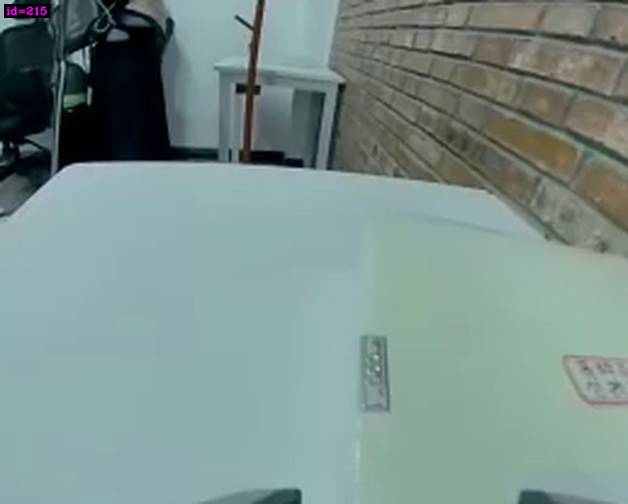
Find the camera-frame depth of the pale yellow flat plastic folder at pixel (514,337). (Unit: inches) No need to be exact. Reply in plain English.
The scene depth at the pale yellow flat plastic folder at pixel (514,337) is 5 inches.
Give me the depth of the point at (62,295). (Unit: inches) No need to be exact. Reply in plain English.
Looking through the camera, the point at (62,295) is about 10 inches away.
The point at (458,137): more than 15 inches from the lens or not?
yes
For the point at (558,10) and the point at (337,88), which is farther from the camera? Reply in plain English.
Of the point at (558,10) and the point at (337,88), the more distant from the viewpoint is the point at (337,88).
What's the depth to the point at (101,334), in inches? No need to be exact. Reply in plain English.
The camera is separated from the point at (101,334) by 9 inches.
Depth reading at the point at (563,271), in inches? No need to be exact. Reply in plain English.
The camera sees the point at (563,271) at a depth of 7 inches.
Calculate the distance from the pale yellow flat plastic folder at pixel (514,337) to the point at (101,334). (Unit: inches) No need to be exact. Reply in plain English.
Measured in 3D, the distance from the pale yellow flat plastic folder at pixel (514,337) to the point at (101,334) is 9 inches.
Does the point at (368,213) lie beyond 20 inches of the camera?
no
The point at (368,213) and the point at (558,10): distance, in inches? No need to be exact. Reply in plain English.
The point at (368,213) and the point at (558,10) are 16 inches apart.
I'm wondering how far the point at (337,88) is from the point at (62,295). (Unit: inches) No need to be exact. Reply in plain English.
The vector from the point at (62,295) to the point at (337,88) has a length of 70 inches.
